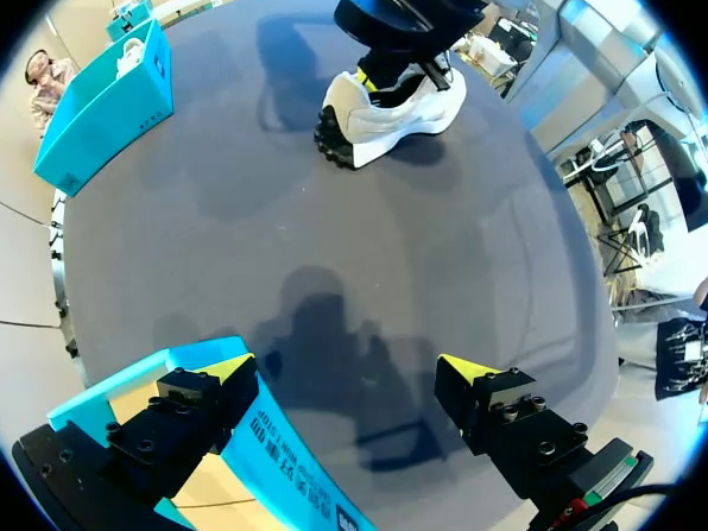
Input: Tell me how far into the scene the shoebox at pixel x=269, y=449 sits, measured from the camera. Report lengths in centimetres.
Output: Estimated at 16.4 centimetres.
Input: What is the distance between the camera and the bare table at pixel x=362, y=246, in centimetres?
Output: The depth is 29.6 centimetres.
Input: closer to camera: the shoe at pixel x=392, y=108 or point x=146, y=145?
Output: Looks like the shoe at pixel x=392, y=108.
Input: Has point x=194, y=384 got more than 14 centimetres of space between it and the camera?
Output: no
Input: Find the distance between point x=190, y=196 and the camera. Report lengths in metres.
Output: It's 0.283 metres away.
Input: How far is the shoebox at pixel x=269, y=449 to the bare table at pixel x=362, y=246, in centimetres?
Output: I get 23.8 centimetres.
